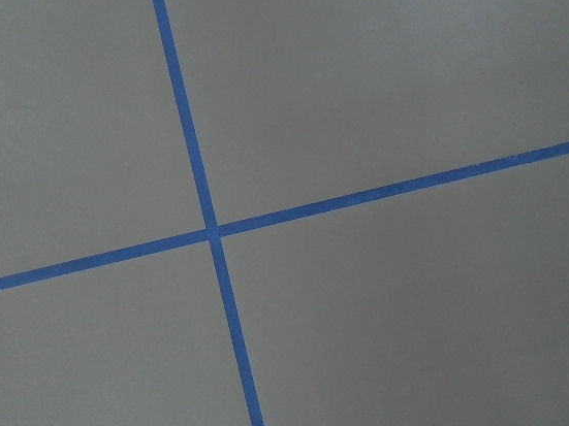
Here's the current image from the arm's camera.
Is the spot at <59, 24> less than 0.6 m out from the lens? yes
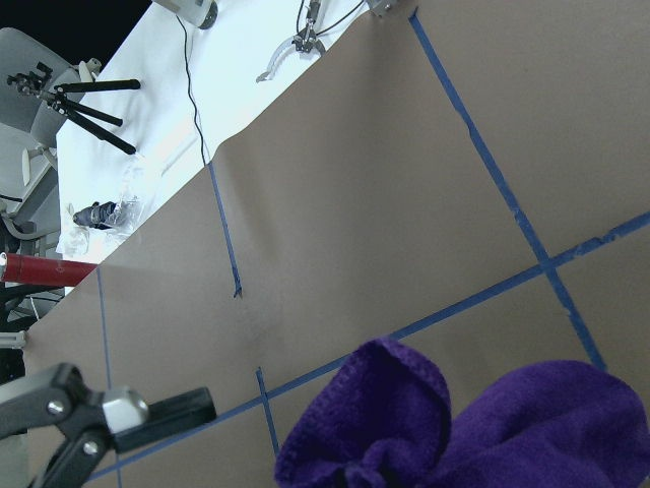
Is the spot at <111, 401> less than 0.55 m out from the lens? yes
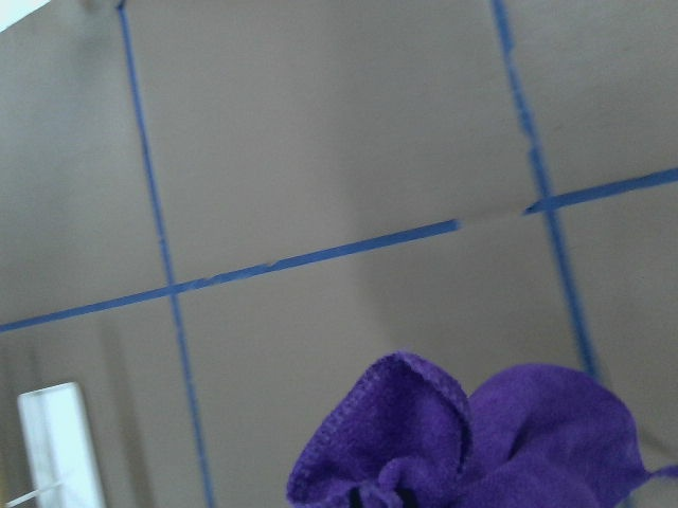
Is the spot at <304, 194> less than 0.2 m out from the lens? no
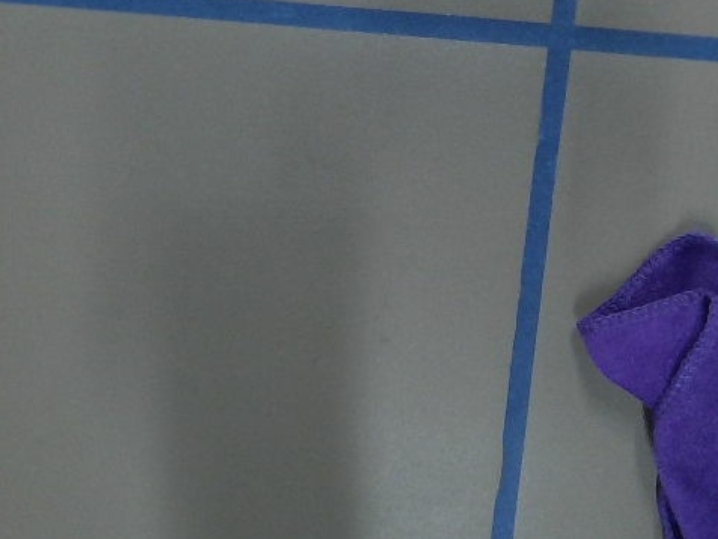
Is the spot at <194, 467> less than 0.5 m out from the lens? yes
